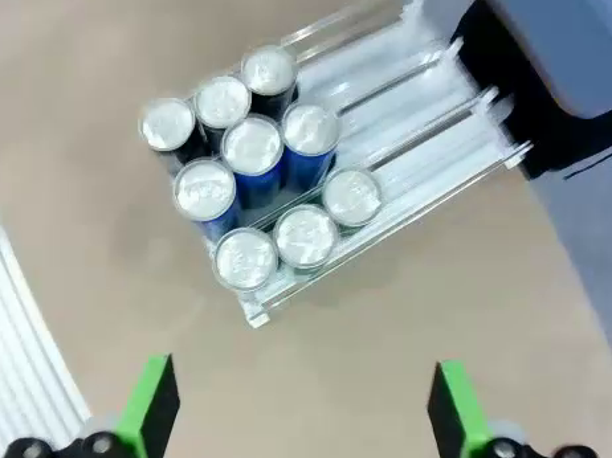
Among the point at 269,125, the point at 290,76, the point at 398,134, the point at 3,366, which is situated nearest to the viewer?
the point at 269,125

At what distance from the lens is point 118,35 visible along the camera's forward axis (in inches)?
21.73

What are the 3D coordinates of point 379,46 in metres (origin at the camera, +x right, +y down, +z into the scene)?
(0.092, -0.228, 0.564)

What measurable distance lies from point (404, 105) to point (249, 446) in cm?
43.6

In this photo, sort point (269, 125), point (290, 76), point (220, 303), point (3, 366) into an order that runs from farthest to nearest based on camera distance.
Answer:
point (3, 366) > point (220, 303) > point (290, 76) > point (269, 125)

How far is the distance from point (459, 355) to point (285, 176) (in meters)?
0.282

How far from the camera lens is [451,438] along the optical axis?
110mm

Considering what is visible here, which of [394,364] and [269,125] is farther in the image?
[394,364]

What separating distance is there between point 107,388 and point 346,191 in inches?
13.69

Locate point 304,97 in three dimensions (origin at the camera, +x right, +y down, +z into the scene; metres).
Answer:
(-0.002, -0.155, 0.546)

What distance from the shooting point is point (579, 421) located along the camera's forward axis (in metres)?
0.515

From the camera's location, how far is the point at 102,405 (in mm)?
488

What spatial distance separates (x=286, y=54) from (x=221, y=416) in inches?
15.10

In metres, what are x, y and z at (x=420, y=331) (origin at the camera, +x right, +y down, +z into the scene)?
(0.130, 0.115, 0.521)

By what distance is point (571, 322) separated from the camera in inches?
21.00

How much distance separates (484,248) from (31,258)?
54.1 cm

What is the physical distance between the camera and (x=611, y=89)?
0.899 feet

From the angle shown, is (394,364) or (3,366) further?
(3,366)

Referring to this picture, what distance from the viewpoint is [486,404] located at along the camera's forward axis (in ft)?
1.681

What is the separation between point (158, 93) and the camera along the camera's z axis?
544mm

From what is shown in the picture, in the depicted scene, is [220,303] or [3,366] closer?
[220,303]

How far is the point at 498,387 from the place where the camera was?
516 mm

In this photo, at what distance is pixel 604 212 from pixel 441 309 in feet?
4.570
